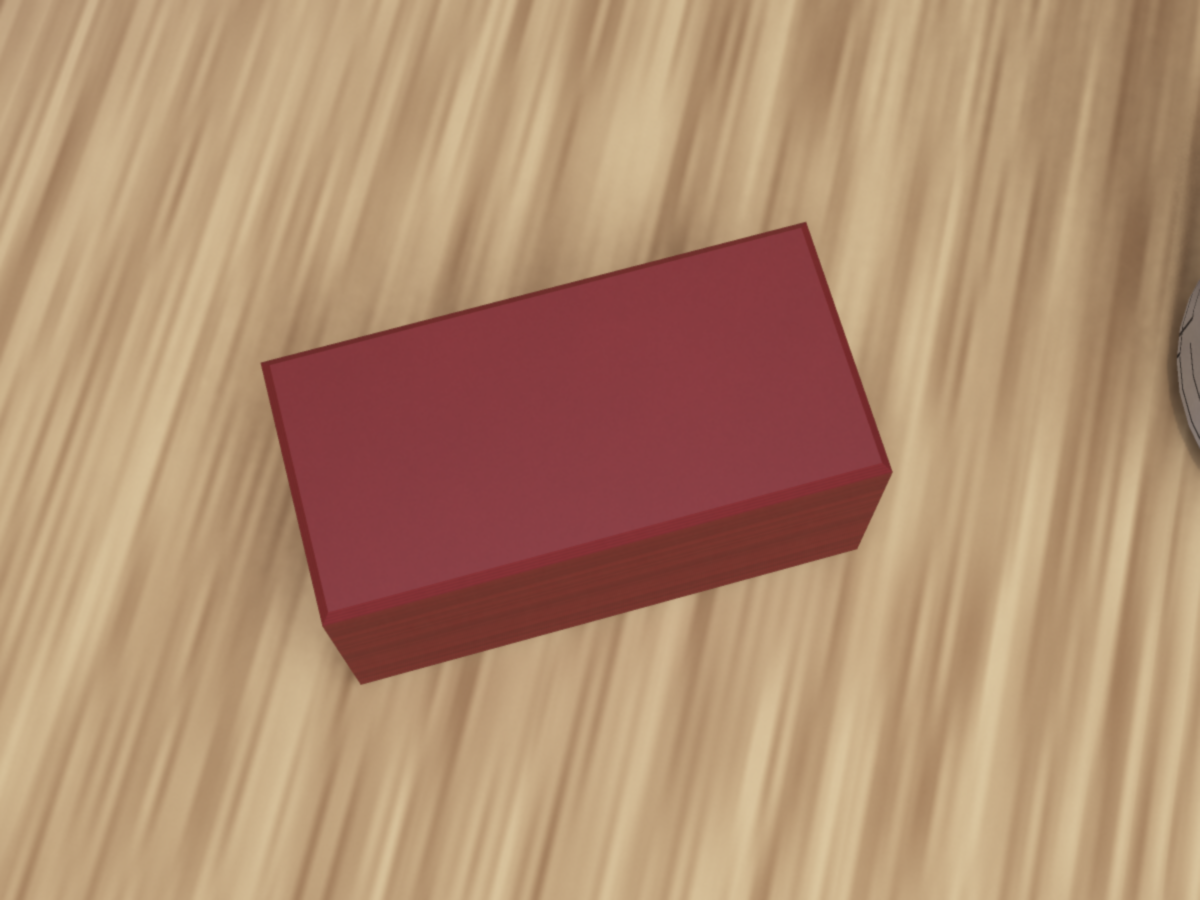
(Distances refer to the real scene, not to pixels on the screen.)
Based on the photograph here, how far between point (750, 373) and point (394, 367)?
49mm

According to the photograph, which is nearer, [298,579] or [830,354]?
[830,354]

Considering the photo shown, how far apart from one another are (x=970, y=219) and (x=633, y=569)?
9.1cm

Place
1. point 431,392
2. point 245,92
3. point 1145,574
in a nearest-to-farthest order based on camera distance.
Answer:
1. point 431,392
2. point 1145,574
3. point 245,92

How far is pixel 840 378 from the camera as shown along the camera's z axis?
252 mm

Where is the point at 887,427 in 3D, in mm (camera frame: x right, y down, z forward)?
(46, -4, 293)

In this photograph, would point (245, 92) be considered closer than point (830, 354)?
No

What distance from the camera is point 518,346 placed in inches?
9.98

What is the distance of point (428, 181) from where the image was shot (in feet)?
1.009

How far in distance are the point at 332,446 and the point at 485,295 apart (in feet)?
0.197

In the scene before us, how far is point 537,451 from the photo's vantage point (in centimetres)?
24.9

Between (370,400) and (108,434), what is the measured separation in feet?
0.208

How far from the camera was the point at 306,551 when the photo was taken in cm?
24.6

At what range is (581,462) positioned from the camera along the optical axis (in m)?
0.248

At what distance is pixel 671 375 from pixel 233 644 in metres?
0.083

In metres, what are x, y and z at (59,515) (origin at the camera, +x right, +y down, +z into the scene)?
(-0.085, 0.010, 0.289)

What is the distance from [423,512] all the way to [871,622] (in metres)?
0.077

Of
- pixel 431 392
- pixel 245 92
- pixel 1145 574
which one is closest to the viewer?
pixel 431 392

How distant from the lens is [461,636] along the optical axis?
0.880 ft

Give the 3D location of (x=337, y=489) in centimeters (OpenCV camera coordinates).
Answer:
(-3.5, 0.5, 24.7)

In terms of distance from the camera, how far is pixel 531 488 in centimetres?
24.7

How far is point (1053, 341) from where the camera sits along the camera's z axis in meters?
0.298

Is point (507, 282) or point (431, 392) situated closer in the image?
point (431, 392)
